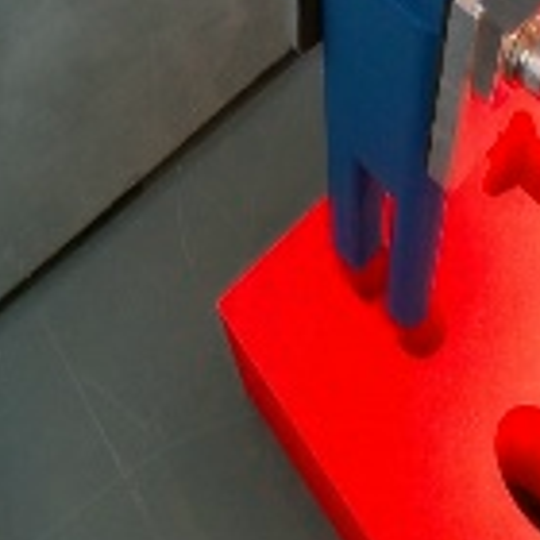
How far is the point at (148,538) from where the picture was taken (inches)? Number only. 9.4
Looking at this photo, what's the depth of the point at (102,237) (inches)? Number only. 12.1
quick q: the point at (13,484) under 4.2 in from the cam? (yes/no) no
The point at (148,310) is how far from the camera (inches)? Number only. 11.2
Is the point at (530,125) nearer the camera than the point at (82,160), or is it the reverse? point at (530,125)
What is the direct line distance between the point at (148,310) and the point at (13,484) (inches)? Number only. 2.9
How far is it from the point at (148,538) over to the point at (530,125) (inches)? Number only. 7.5
